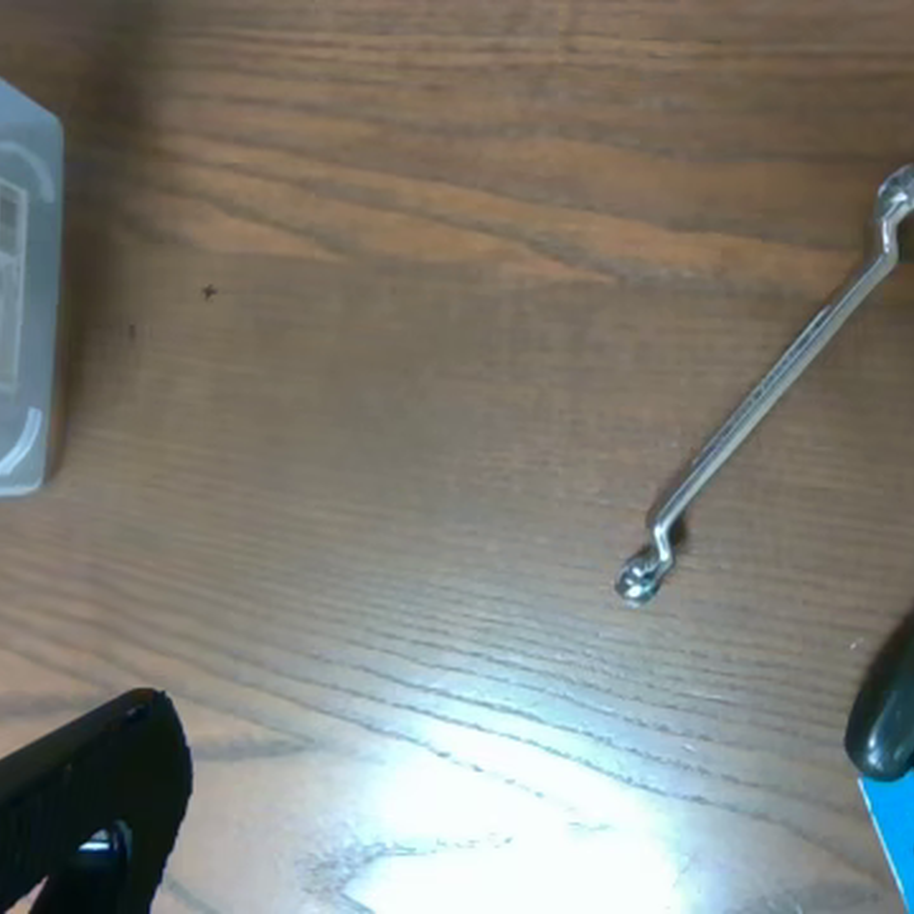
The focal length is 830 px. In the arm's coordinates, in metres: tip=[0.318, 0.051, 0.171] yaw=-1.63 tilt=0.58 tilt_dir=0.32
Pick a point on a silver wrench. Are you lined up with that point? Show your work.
Silver wrench: pixel (778, 382)
Going straight down, the gripper lands at: (684, 620)
Error right in the image ≈ 0.031 m
Error up in the image ≈ 0.077 m
Image right, in the arm's axes = (cos(yaw), sin(yaw)) = (cos(-1.63), sin(-1.63)) = (-0.059, -0.998)
Image up, in the arm's axes = (-sin(yaw), cos(yaw)) = (0.998, -0.059)
Move = error right · image right + error up · image up = 0.031 · (-0.059, -0.998) + 0.077 · (0.998, -0.059) = (0.075, -0.035) m
Target = tip + move = (0.318, 0.051) + (0.075, -0.035) = (0.393, 0.016) m
Length of the move = √(0.075² + (-0.035)²) = 0.083 m
Lined up (within 0.02 m)? 0.083 ≥ 0.02, so no
